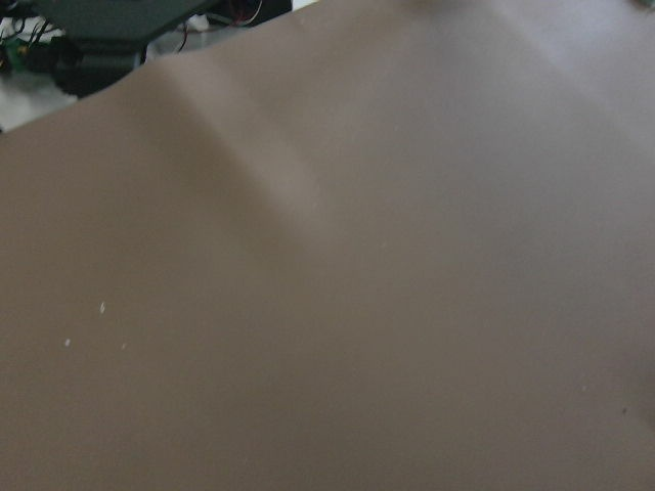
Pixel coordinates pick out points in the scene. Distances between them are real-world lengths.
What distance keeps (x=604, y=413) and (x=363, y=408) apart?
186mm

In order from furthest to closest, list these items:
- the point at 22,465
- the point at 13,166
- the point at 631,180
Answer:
the point at 631,180 > the point at 13,166 > the point at 22,465

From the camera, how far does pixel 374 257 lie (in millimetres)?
407

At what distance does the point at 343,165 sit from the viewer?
44.1 centimetres

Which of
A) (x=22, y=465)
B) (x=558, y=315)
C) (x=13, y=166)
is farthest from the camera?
(x=13, y=166)

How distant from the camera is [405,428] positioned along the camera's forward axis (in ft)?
1.164

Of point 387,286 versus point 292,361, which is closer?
point 292,361

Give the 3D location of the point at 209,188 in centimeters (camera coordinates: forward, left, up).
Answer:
(42.4, 10.6, 5.3)

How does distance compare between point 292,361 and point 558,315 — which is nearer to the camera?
point 292,361

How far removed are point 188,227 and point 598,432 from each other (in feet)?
1.195

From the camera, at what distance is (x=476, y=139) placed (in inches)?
18.12

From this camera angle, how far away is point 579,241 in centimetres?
42.3

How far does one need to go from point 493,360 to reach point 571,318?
7.9cm

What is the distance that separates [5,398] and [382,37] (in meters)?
0.474

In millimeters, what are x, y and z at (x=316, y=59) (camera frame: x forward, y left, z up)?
(490, 12, 194)

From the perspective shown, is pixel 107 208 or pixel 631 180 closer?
pixel 107 208

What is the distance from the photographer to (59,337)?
36.8 cm

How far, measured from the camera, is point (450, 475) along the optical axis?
34.4 cm

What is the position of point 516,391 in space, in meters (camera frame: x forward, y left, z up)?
(0.370, -0.146, -0.111)

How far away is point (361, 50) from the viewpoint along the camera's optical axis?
49.8cm

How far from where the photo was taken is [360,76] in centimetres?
48.4

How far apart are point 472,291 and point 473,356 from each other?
0.055 meters

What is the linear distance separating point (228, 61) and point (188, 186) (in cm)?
14.7
